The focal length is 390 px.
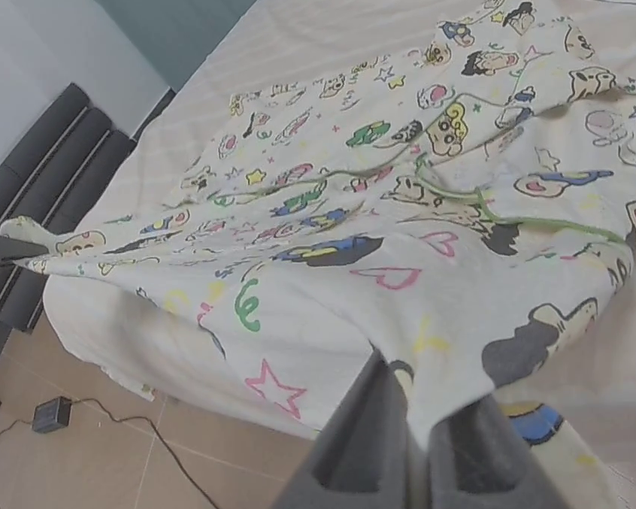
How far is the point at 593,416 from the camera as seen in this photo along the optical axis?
19.8 centimetres

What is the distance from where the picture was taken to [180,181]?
1.945 ft

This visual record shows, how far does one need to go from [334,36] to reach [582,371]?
2.045ft

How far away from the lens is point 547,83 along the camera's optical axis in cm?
26.1

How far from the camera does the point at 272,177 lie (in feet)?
1.482

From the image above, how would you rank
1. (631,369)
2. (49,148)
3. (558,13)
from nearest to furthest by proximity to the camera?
(631,369), (558,13), (49,148)

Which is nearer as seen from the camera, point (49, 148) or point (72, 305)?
point (72, 305)

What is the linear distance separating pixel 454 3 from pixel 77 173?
2.142 m

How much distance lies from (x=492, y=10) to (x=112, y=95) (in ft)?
7.725

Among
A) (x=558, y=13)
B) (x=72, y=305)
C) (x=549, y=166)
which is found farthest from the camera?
(x=72, y=305)

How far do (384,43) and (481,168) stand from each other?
0.329 metres

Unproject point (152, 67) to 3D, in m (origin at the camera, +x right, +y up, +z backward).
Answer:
(-1.135, 1.143, -2.322)

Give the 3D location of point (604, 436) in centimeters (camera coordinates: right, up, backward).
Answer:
(17.1, -12.9, -20.6)

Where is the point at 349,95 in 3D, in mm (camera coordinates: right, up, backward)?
(35, 197, -461)

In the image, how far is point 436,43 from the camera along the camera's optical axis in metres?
0.398

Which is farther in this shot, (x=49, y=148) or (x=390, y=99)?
(x=49, y=148)

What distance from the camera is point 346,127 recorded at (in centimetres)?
42.7

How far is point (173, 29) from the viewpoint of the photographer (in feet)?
6.600

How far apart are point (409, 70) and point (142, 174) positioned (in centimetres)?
54.5

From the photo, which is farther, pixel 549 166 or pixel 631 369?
pixel 549 166

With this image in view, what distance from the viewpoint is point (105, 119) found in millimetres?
2053

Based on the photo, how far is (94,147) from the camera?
2031 millimetres

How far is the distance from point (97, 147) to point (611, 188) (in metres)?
2.393
